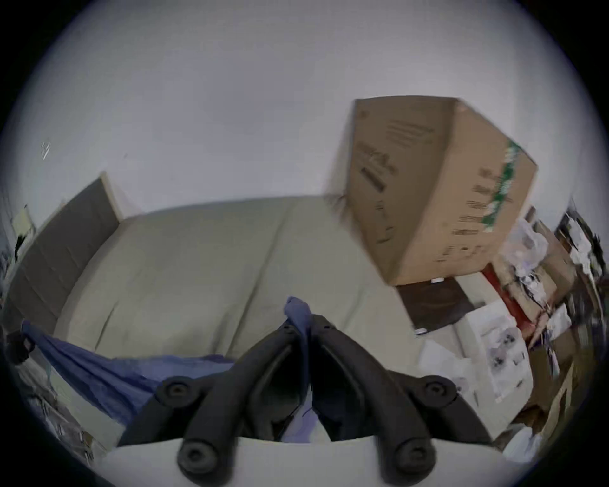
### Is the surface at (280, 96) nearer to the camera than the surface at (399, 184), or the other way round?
surface at (399, 184)

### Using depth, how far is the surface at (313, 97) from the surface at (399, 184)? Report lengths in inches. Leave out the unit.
22.0

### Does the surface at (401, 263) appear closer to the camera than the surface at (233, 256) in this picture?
yes

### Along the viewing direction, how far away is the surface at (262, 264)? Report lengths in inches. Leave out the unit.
21.7

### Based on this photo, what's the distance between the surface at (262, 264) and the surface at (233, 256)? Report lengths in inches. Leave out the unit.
4.4

